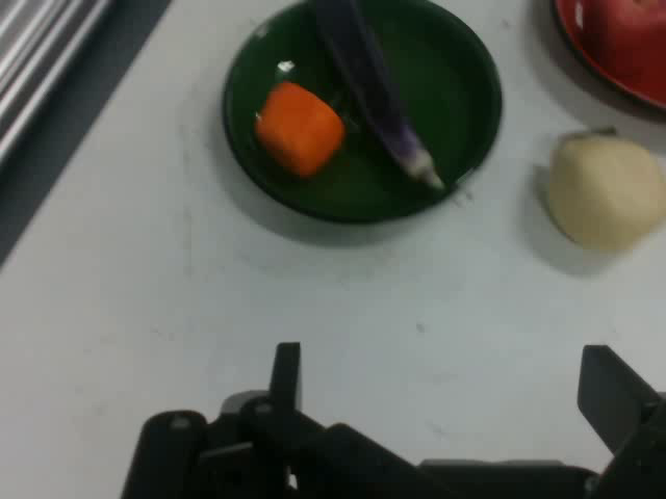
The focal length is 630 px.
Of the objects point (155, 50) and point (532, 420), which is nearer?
point (532, 420)

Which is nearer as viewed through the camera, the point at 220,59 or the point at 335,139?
the point at 335,139

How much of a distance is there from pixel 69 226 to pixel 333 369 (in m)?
0.242

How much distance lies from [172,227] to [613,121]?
366mm

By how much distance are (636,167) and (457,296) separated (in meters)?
0.150

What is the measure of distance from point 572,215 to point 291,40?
10.99 inches

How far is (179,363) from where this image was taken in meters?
0.455

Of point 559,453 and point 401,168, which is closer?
point 559,453

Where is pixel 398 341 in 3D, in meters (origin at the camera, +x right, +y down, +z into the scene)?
(0.046, 0.067, 0.453)

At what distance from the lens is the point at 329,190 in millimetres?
502

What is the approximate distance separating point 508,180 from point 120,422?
0.341m

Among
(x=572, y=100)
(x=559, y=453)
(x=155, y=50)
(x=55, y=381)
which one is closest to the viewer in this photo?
(x=559, y=453)

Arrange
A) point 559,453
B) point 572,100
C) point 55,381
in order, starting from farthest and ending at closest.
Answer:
point 572,100 > point 55,381 > point 559,453

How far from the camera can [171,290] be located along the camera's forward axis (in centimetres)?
47.8

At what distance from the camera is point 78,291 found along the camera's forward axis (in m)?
0.482

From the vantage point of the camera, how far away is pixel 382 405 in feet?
1.428

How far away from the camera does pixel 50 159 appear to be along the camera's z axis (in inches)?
22.81

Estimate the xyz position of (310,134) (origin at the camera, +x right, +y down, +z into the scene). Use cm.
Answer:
(-1.7, -8.6, 47.0)

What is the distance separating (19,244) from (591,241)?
0.434m

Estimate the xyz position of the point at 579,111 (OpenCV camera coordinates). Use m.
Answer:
(0.202, -0.113, 0.523)

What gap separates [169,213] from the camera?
50.5 centimetres

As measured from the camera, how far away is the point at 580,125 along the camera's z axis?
0.517 m

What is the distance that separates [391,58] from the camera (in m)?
0.549
